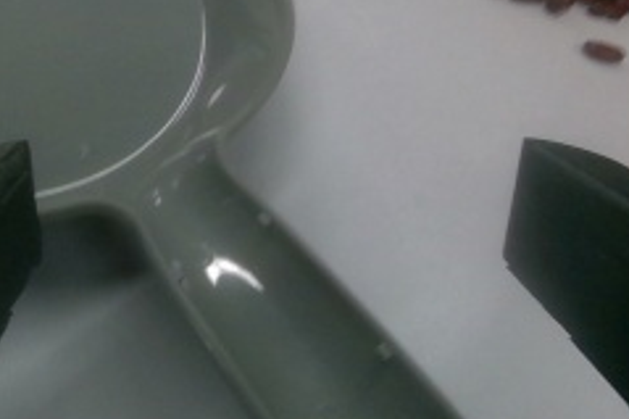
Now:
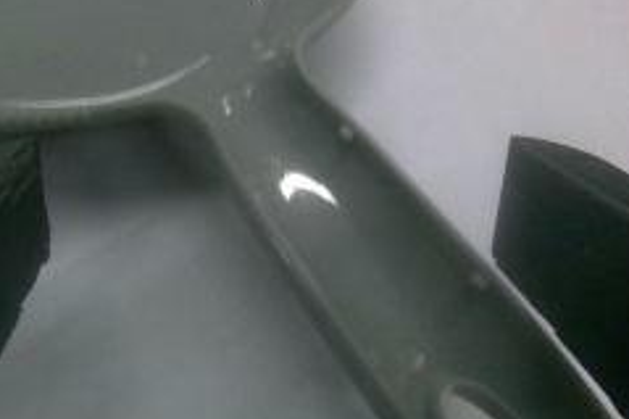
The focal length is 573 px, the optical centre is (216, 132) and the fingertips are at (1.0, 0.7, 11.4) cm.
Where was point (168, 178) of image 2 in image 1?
[109, 272]
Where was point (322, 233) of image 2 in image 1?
[245, 314]
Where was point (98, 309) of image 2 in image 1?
[47, 405]
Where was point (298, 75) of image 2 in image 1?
[220, 167]
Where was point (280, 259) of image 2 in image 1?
[203, 344]
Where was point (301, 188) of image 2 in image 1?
[227, 271]
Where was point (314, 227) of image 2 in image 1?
[238, 309]
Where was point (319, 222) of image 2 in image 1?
[243, 304]
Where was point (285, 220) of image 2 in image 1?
[209, 304]
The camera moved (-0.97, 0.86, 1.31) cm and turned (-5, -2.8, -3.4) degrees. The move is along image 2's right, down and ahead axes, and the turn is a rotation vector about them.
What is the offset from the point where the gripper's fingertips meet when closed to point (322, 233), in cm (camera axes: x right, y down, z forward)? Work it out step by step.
Same point in image 1: (245, 314)
Lens distortion: small
With the camera's turn undone = (245, 314) rotated by (5, 2.8, 3.4) degrees = (263, 263)
Shift in x = 263 - 322 = -59 px
Pixels from centre = 263 - 216 = 47 px
Depth = (focal length * move right - pixels from centre * move ahead) / shift = (573 * (-0.97) - 47 * 1.31) / (-59) = (-555.81 - 61.57) / (-59) = -617.38 / (-59) = 10.5 cm
Right of the camera = (x - centre x) * depth / focal length = (322 - 216) * 10.5 / 573 = 1.9 cm
Down from the camera = (y - centre y) * depth / focal length = (233 - 132) * 10.5 / 573 = 1.9 cm
Offset = (right, down, depth) - fingertips = (1.9, 1.9, 10.5) - (1.0, 0.7, 11.4) = (0.9, 1.2, -0.9) cm
Is that point where the fingertips would close? yes
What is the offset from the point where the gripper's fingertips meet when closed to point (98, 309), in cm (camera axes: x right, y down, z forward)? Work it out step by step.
Same point in image 1: (47, 405)
Lens distortion: small
With the camera's turn undone = (47, 405) rotated by (5, 2.8, 3.4) degrees = (69, 334)
Shift in x = 69 - 98 = -29 px
Pixels from centre = 69 - 216 = -147 px
Depth = (focal length * move right - pixels from centre * move ahead) / shift = (573 * (-0.97) - (-147) * 1.31) / (-29) = (-555.81 - (-192.57)) / (-29) = -363.24 / (-29) = 12.5 cm
Right of the camera = (x - centre x) * depth / focal length = (98 - 216) * 12.5 / 573 = -2.6 cm
Down from the camera = (y - centre y) * depth / focal length = (309 - 132) * 12.5 / 573 = 3.9 cm
Offset = (right, down, depth) - fingertips = (-2.6, 3.9, 12.5) - (1.0, 0.7, 11.4) = (-3.6, 3.2, 1.1) cm
Is that point where the fingertips would close? no
